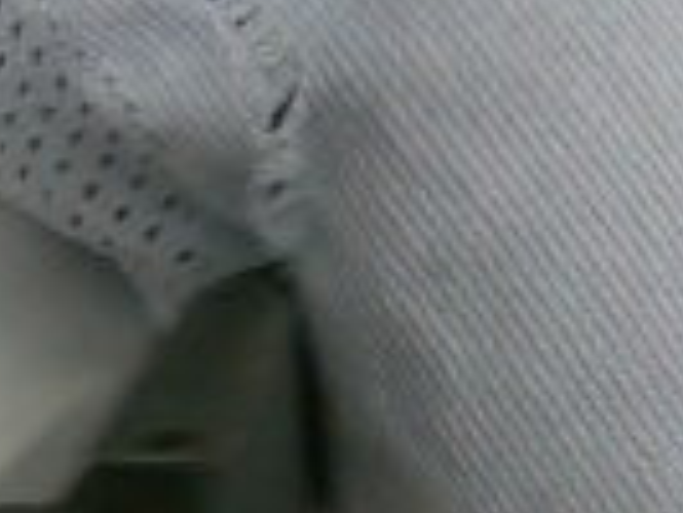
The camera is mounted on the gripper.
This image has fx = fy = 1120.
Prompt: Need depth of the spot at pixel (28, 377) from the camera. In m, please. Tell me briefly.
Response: The depth is 0.138 m.

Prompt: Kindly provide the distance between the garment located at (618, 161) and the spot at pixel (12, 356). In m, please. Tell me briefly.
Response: Estimated: 0.081 m.

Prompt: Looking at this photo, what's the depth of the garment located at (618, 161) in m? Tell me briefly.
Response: I'd estimate 0.090 m.

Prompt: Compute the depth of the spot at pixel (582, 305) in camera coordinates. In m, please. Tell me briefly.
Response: I'd say 0.088 m.

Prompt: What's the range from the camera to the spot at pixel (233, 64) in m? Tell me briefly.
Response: The depth is 0.101 m.

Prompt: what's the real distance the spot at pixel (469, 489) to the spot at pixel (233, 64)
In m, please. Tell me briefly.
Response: ~0.042 m

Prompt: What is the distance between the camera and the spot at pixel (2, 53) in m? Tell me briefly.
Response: 0.113 m or so.

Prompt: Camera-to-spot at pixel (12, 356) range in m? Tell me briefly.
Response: The camera is 0.139 m from the spot at pixel (12, 356).

